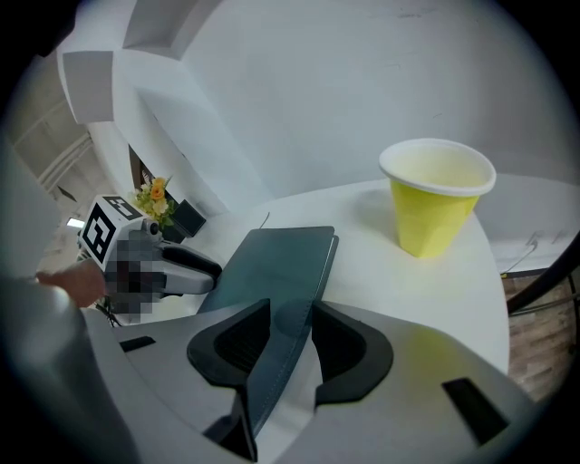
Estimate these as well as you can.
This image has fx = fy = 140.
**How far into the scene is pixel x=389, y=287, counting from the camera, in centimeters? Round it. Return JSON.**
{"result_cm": 11}

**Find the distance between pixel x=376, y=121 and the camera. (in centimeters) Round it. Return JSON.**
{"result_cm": 20}

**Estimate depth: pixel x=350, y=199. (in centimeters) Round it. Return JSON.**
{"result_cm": 21}

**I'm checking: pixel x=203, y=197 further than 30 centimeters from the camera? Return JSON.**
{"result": true}

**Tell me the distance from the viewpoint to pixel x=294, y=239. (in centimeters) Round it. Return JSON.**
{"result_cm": 15}

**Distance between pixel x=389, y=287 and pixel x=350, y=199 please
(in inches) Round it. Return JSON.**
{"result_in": 6}

